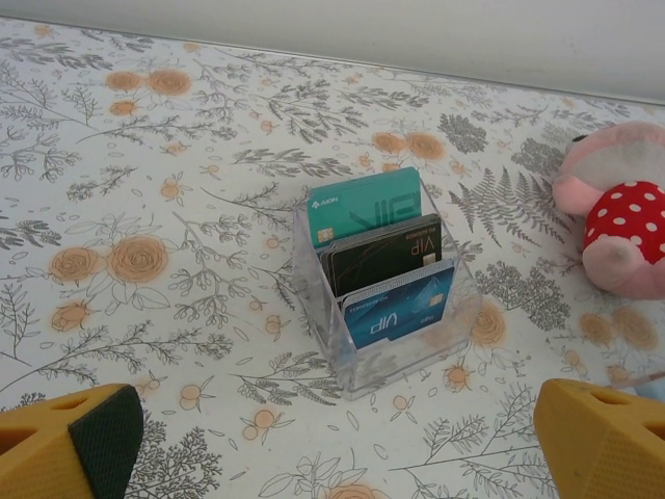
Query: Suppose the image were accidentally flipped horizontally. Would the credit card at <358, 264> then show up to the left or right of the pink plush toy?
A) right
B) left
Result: A) right
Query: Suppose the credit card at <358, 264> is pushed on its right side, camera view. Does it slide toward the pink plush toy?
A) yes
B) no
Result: B) no
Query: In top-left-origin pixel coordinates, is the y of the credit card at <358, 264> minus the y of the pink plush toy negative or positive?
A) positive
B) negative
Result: A) positive
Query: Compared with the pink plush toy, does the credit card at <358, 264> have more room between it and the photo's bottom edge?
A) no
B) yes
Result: A) no
